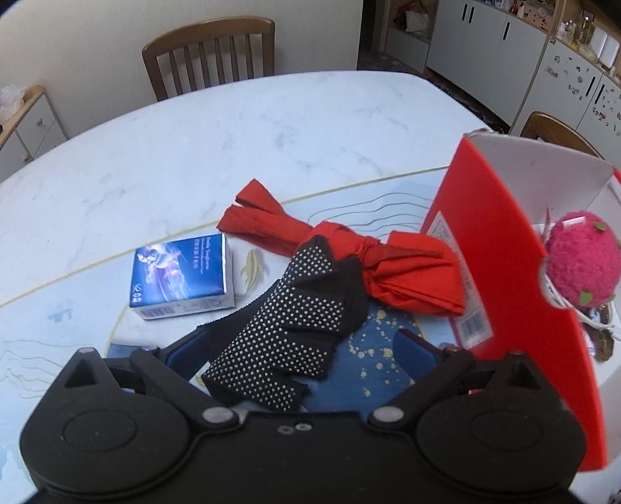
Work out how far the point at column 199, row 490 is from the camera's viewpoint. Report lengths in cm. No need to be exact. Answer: 4 cm
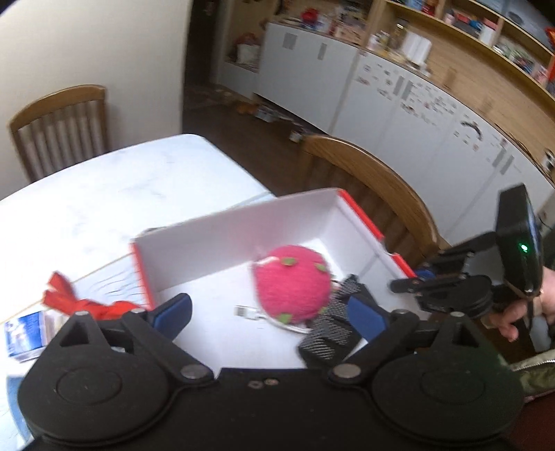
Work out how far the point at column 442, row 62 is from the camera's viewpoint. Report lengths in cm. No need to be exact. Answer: 125 cm
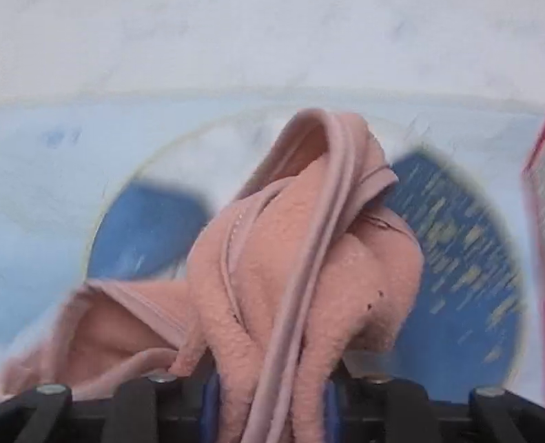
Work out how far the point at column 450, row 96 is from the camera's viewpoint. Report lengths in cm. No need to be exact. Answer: 37 cm
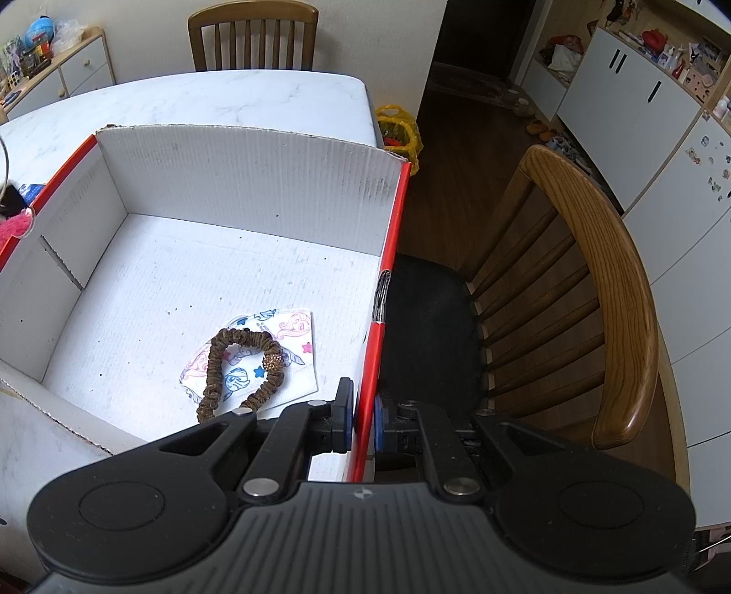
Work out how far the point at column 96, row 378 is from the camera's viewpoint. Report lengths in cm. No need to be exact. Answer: 20 cm
